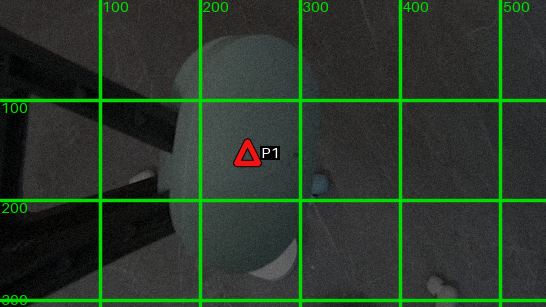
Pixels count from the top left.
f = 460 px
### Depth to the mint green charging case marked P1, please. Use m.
0.117

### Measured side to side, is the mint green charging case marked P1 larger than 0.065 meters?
No.

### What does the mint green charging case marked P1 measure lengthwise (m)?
0.062

